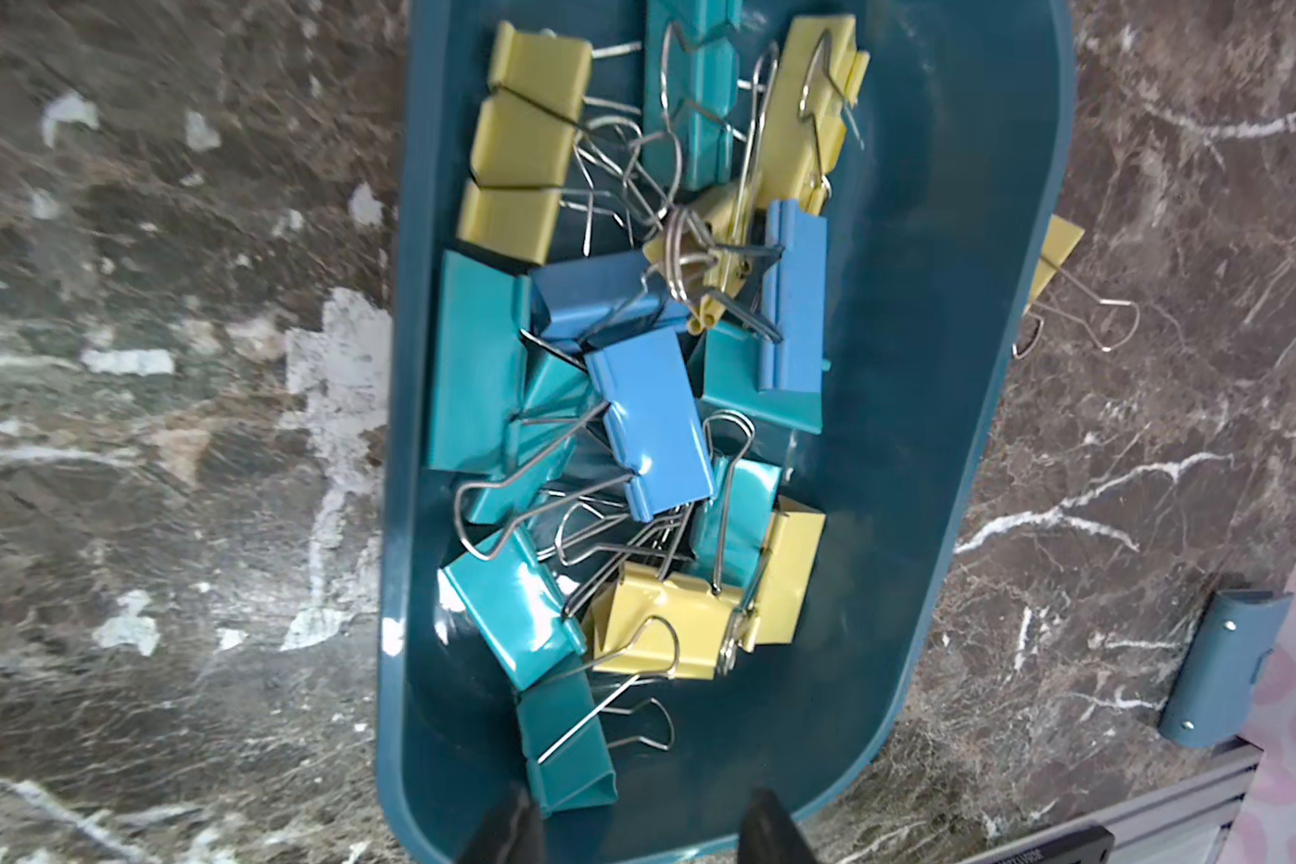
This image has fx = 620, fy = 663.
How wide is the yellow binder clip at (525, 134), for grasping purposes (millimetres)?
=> The yellow binder clip at (525, 134): about 27 millimetres.
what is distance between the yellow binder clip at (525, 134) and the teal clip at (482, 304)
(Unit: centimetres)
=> Somewhere around 4.2 centimetres.
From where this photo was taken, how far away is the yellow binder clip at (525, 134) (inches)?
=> 6.3 inches.
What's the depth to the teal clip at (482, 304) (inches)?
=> 6.3 inches, roughly.
